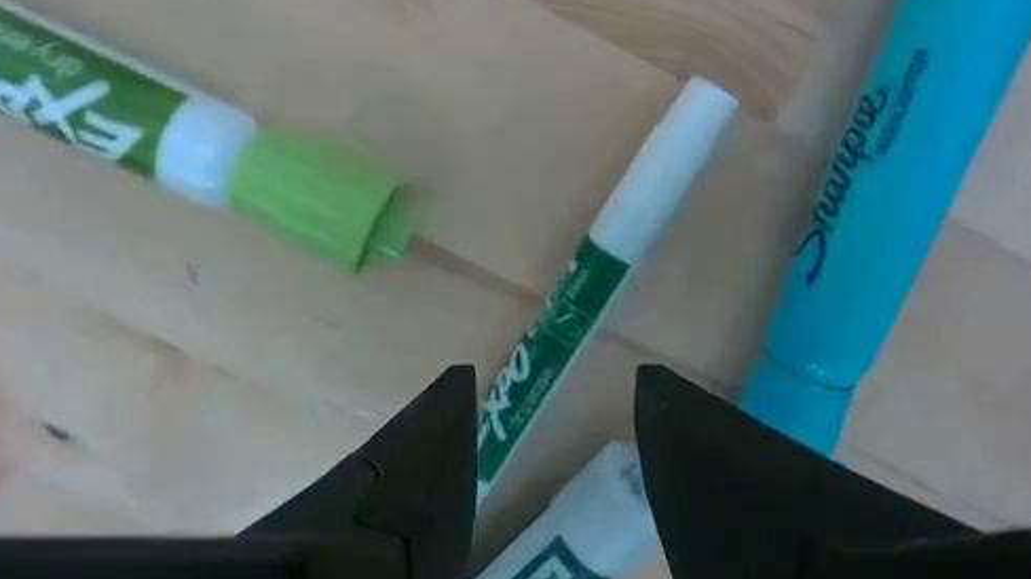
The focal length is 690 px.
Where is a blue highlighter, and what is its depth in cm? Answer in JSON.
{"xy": [913, 161], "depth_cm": 9.4}
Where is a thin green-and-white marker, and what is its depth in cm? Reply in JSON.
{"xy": [577, 315], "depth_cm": 11.5}
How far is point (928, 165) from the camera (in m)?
0.094
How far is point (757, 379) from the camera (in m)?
0.113
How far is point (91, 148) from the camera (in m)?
0.111
